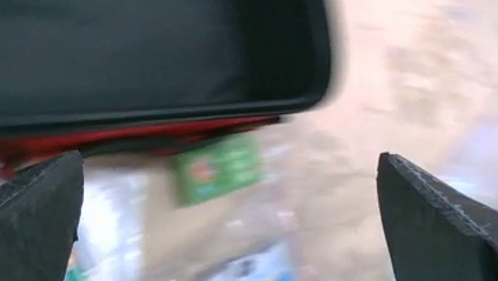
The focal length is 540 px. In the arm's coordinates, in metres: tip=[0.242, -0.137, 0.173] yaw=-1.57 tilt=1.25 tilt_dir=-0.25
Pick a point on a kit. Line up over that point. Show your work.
Kit: at (85, 15)
Where the gripper would land: (42, 203)
Error right in the picture ~ 0.011 m
Error up in the picture ~ 0.105 m
Picture right, in the arm's axes = (cos(yaw), sin(yaw)) = (cos(-1.57), sin(-1.57)) = (0.001, -1.000)
Picture up, in the arm's axes = (-sin(yaw), cos(yaw)) = (1.000, 0.001)
Move = error right * picture right + error up * picture up = 0.011 * (0.001, -1.000) + 0.105 * (1.000, 0.001) = (0.105, -0.011) m
New position = tip + move = (0.242, -0.137) + (0.105, -0.011) = (0.347, -0.148) m
Length of the move = sqrt(0.105**2 + (-0.011)**2) = 0.106 m
Lined up before moving (within 0.02 m)? 0.106 >= 0.02, so no
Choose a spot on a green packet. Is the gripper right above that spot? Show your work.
Green packet: at (218, 168)
Where the gripper would land: (42, 203)
Error right in the picture ~ 0.101 m
Error up in the picture ~ 0.026 m
Picture right, in the arm's axes = (cos(yaw), sin(yaw)) = (cos(-1.57), sin(-1.57)) = (0.001, -1.000)
Picture up, in the arm's axes = (-sin(yaw), cos(yaw)) = (1.000, 0.001)
Move = error right * picture right + error up * picture up = 0.101 * (0.001, -1.000) + 0.026 * (1.000, 0.001) = (0.026, -0.101) m
New position = tip + move = (0.242, -0.137) + (0.026, -0.101) = (0.268, -0.238) m
Length of the move = sqrt(0.026**2 + (-0.101)**2) = 0.104 m
Lined up (within 0.02 m)? 0.104 >= 0.02, so no
